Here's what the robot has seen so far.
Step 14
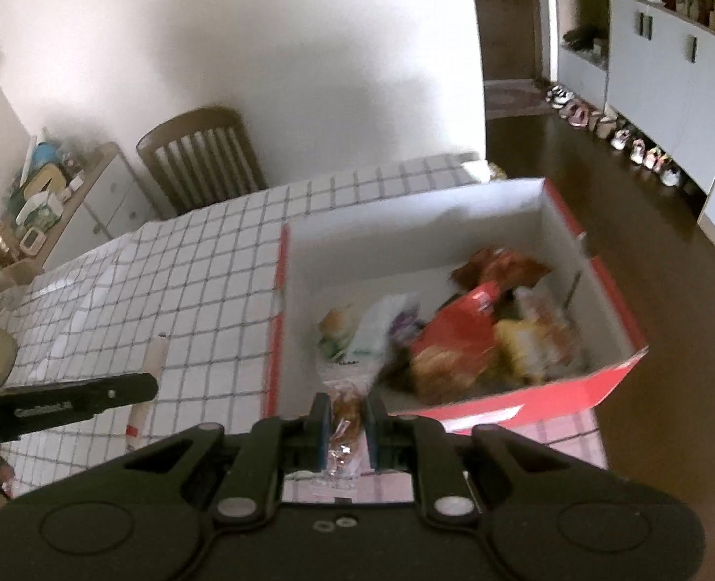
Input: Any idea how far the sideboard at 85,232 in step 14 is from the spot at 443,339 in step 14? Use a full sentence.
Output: The 3D distance between the sideboard at 85,232 in step 14 and the spot at 443,339 in step 14 comes to 109.5 cm.
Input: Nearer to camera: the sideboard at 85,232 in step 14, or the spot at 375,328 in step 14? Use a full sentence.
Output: Of the sideboard at 85,232 in step 14 and the spot at 375,328 in step 14, the shallower in depth is the spot at 375,328 in step 14.
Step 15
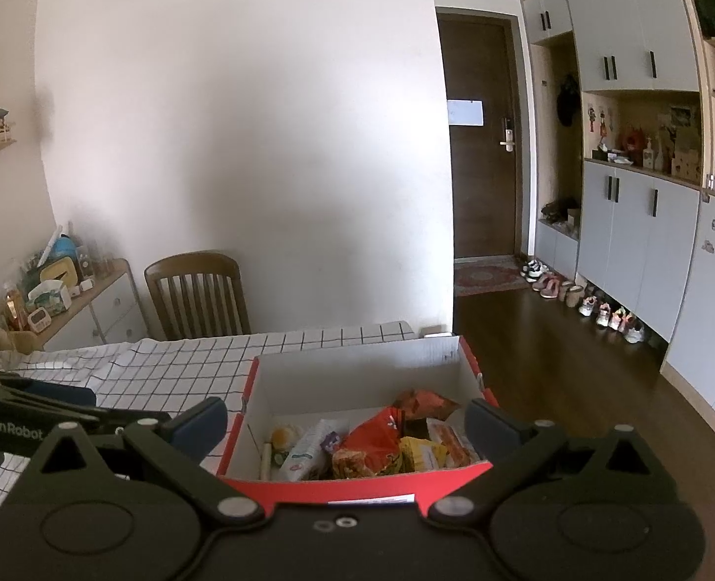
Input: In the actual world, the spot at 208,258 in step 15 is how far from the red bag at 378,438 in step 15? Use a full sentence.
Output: The distance separating the spot at 208,258 in step 15 and the red bag at 378,438 in step 15 is roughly 109.7 cm.
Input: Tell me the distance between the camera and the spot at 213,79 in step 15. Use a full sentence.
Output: The distance between the lens and the spot at 213,79 in step 15 is 105.4 cm.
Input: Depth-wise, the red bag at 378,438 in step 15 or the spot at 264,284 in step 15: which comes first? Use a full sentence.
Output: Measured from the camera, the closer of the red bag at 378,438 in step 15 and the spot at 264,284 in step 15 is the red bag at 378,438 in step 15.
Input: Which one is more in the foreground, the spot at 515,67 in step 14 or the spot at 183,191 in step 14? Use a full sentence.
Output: Between the spot at 515,67 in step 14 and the spot at 183,191 in step 14, the lens is nearest to the spot at 183,191 in step 14.
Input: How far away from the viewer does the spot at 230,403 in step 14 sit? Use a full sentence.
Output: From the lens, the spot at 230,403 in step 14 is about 37.2 cm away.
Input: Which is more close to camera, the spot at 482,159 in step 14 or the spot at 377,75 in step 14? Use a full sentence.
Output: From the camera's viewpoint, the closer of the spot at 482,159 in step 14 and the spot at 377,75 in step 14 is the spot at 377,75 in step 14.
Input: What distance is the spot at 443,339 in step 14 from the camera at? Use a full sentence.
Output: Looking through the camera, the spot at 443,339 in step 14 is about 27.2 cm away.
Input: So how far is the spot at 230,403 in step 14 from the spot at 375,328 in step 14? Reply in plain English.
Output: Straight-line distance, the spot at 230,403 in step 14 to the spot at 375,328 in step 14: 18.3 cm.
